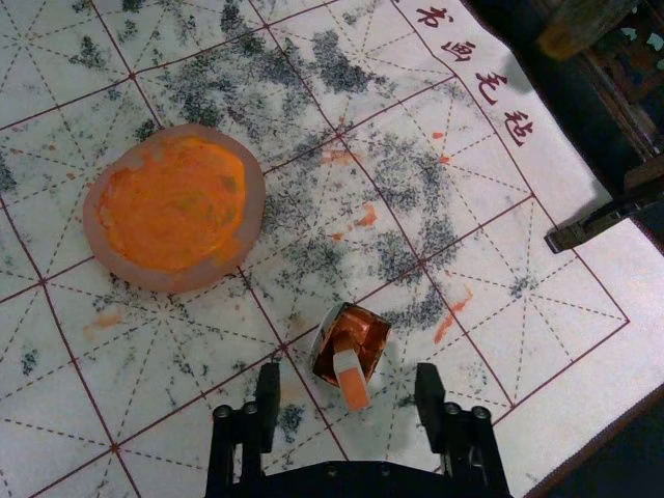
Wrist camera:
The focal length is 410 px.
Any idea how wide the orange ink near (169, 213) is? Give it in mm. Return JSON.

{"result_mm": 79}

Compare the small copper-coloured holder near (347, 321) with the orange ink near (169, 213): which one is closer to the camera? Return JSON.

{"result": "small copper-coloured holder"}

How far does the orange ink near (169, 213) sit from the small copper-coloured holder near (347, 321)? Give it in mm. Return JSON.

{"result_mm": 119}

